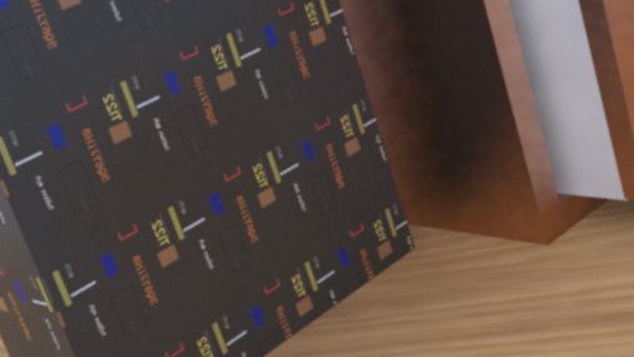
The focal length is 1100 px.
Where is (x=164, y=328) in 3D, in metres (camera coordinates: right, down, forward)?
(-0.057, 0.057, 0.422)

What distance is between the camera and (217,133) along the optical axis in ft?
1.422

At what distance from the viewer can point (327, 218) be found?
47.2cm

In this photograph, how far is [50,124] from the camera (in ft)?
1.273

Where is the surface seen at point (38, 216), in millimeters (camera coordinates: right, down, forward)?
(-96, 13, 387)

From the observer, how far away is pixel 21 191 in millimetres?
382

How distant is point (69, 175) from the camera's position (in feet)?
1.291

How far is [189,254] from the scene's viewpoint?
428 mm

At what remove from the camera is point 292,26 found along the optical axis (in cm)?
45.5

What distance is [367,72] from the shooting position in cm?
51.2

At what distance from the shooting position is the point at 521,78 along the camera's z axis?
0.450 m
